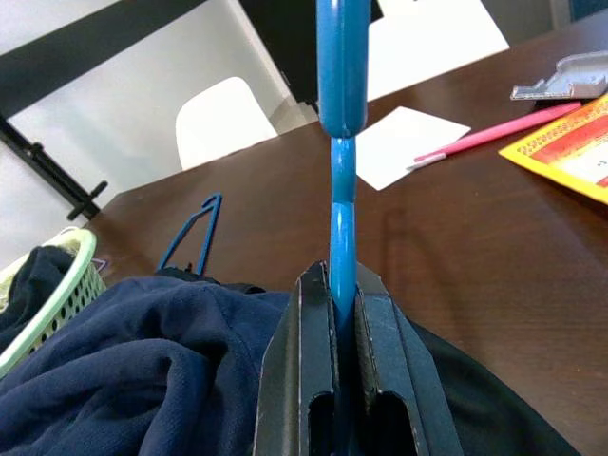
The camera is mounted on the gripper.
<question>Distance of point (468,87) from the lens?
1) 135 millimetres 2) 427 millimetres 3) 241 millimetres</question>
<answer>2)</answer>
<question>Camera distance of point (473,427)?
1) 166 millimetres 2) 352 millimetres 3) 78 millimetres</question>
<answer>1)</answer>
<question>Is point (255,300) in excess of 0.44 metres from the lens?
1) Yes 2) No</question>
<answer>2)</answer>
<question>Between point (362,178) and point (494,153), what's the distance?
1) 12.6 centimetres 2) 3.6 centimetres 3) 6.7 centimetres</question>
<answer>1)</answer>
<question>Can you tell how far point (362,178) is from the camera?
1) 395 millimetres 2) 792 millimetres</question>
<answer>1)</answer>
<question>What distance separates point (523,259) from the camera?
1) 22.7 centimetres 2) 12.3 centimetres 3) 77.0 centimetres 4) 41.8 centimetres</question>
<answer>1)</answer>
